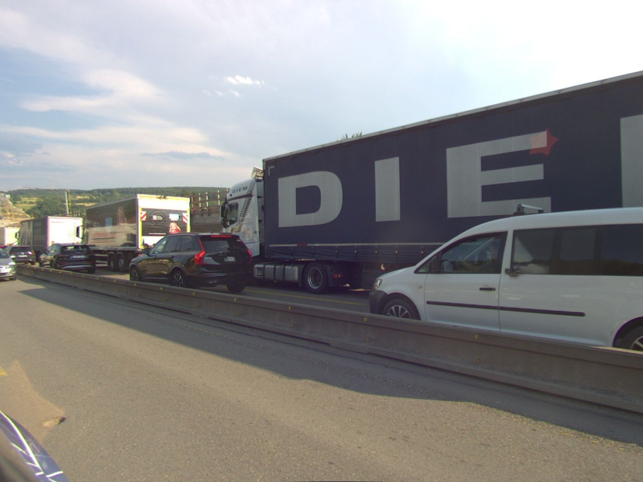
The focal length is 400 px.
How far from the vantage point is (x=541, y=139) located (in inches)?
282

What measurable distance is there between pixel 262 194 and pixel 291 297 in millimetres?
4311

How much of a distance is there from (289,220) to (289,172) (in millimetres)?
1379

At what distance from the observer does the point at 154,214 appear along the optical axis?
785 inches

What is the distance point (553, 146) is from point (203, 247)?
8033 mm

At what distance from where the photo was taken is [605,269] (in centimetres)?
399

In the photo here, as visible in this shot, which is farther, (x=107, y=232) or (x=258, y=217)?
(x=107, y=232)

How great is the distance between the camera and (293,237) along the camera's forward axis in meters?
11.8

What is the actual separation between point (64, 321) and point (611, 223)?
9128 millimetres

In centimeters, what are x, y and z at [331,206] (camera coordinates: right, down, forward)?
(27, -90, 1077)

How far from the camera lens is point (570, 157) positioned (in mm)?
6844

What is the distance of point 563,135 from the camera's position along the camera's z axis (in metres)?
6.93

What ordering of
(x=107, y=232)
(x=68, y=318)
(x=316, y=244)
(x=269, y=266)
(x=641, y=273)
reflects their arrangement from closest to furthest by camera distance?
(x=641, y=273) → (x=68, y=318) → (x=316, y=244) → (x=269, y=266) → (x=107, y=232)

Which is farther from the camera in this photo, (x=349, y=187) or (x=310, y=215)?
(x=310, y=215)

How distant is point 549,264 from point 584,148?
11.5 feet

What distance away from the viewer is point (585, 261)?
4154mm

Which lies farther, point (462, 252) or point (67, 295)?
point (67, 295)

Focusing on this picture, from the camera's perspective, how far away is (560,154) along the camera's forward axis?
6.93m

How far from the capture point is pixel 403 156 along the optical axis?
9.19 m

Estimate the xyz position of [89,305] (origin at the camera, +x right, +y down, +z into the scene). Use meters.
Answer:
(-5.88, 1.59, 10.47)

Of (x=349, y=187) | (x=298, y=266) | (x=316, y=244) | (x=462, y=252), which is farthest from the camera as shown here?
(x=298, y=266)

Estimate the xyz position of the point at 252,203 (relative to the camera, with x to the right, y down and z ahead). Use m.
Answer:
(-2.27, -1.19, 13.30)

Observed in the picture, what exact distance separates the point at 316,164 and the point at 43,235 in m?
35.1
